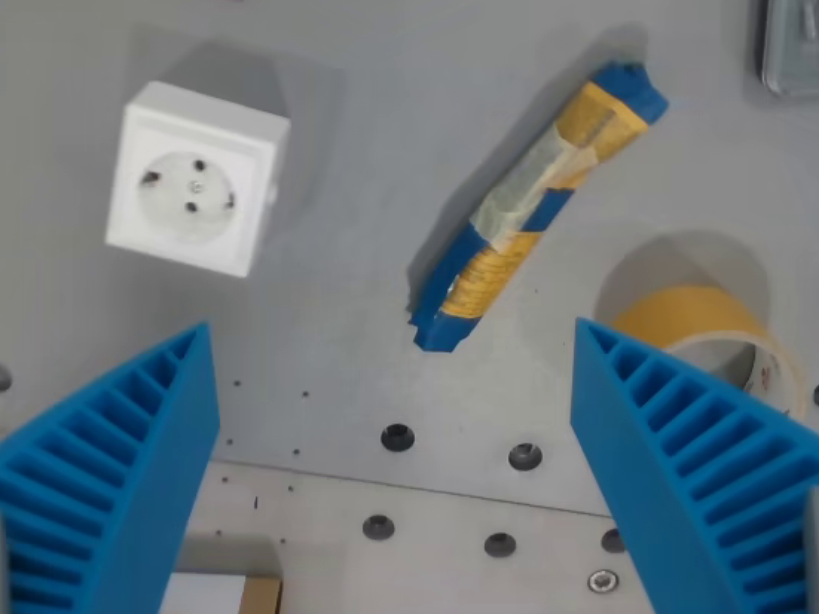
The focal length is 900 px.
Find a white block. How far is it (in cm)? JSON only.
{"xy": [199, 155], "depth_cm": 37.0}
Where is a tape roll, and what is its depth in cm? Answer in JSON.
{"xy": [685, 318], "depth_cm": 41.6}
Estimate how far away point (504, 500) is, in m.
0.504
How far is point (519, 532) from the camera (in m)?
0.512
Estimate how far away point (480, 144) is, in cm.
41.4
